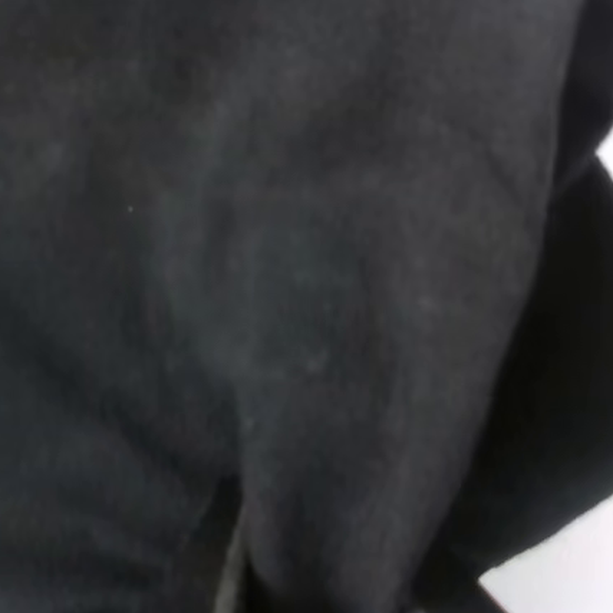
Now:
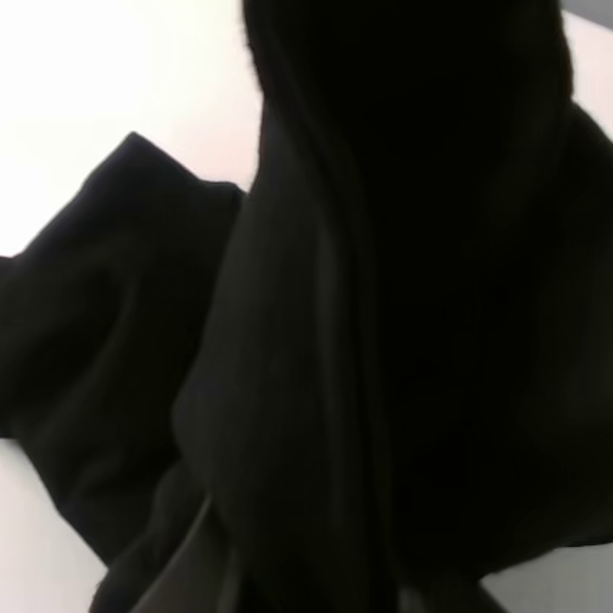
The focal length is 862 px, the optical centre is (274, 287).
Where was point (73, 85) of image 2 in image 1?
out of view
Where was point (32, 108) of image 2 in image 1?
out of view
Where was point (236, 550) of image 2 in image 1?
on the gripper
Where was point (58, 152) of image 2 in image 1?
out of view
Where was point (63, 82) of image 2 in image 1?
out of view
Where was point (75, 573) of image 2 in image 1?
out of view
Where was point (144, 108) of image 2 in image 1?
out of view
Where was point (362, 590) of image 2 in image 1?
on the gripper
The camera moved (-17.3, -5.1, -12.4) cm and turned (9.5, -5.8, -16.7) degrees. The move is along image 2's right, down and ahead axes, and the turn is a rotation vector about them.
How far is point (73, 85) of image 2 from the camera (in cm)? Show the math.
Same point in image 1: out of view, so can't triangulate
Depth: about 41.4 cm
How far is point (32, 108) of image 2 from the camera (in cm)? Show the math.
Same point in image 1: out of view, so can't triangulate
Depth: about 41.3 cm
